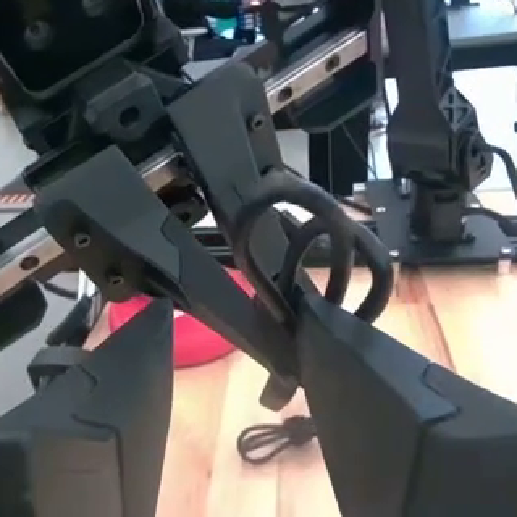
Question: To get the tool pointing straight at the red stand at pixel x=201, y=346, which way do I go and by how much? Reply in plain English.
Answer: That's 0.2 centimeters left and 20.4 centimeters down.

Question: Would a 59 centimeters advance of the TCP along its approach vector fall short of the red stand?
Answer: no

